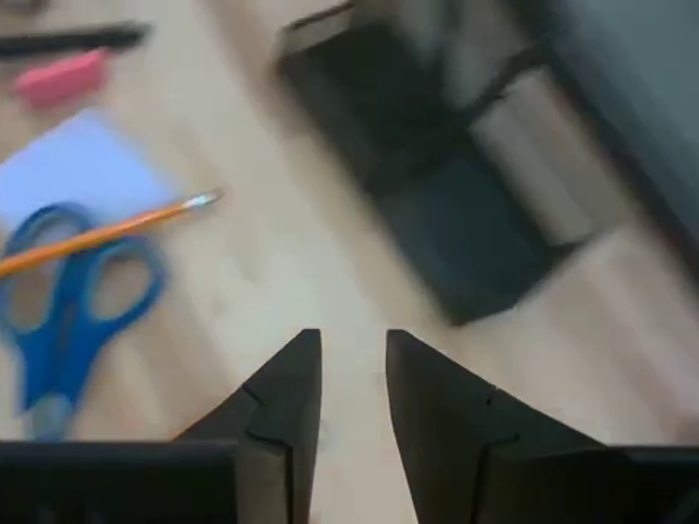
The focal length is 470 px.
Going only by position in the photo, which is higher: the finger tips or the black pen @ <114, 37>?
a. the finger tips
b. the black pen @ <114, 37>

b

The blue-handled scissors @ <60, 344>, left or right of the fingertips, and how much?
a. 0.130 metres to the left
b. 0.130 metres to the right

a

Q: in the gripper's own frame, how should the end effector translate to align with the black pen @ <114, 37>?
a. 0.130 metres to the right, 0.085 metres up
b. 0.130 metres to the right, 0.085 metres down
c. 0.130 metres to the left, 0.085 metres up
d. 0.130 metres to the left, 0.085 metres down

c

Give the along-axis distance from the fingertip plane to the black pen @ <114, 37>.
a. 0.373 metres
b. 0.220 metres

b

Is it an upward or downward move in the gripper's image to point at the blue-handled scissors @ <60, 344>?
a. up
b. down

b

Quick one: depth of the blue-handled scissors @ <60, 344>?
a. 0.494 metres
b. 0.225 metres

b

